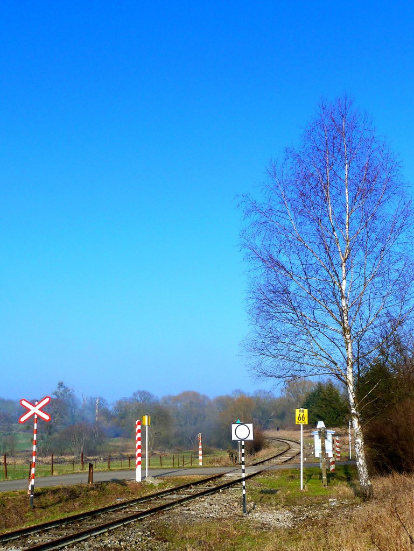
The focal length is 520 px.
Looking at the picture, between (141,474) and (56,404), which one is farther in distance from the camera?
(56,404)

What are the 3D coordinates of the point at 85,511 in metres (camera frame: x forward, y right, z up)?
(13.18, -3.08, -6.01)

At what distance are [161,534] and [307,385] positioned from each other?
9.29 metres

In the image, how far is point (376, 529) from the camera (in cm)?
870

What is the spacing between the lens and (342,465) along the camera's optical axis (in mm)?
25844

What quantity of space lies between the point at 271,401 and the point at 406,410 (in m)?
61.0

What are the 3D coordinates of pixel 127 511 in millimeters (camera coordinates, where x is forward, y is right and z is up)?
(13273, -2024, -6037)

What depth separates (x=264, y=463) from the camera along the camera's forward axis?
93.6ft

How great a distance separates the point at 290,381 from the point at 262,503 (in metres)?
3.51

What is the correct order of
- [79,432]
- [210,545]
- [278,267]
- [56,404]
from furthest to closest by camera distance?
[56,404]
[79,432]
[278,267]
[210,545]

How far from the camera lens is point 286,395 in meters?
16.6

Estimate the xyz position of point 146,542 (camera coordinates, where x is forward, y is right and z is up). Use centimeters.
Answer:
(973, -113, -501)

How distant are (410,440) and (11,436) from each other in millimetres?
46552

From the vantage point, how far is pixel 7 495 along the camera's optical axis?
600 inches

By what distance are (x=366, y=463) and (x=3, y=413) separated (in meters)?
70.5

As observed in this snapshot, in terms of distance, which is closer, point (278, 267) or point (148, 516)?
point (148, 516)

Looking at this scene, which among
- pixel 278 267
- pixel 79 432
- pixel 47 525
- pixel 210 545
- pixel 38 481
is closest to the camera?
pixel 210 545

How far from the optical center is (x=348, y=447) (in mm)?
43719

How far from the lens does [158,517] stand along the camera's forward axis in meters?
12.2

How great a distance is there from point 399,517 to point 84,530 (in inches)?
246

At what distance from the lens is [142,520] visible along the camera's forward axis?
11.8 metres

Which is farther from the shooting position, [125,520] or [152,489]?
[152,489]

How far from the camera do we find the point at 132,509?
13.5 meters
